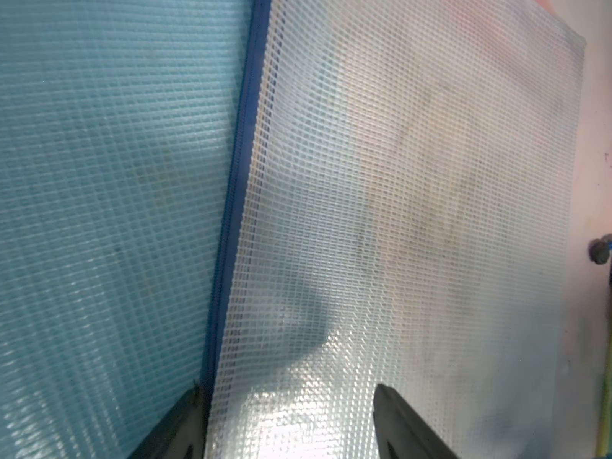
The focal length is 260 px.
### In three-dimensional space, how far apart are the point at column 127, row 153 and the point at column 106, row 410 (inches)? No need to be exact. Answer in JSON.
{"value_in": 3}

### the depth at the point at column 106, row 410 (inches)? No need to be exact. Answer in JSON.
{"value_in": 3}

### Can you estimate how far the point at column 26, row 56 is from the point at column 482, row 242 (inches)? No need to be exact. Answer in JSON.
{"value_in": 8}

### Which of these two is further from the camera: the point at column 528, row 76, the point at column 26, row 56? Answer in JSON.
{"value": "point at column 528, row 76"}

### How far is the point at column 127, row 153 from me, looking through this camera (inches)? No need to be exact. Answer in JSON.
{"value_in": 3}

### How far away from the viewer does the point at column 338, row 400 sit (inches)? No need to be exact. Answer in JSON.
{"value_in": 5}

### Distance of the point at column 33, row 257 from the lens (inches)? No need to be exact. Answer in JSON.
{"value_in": 3}

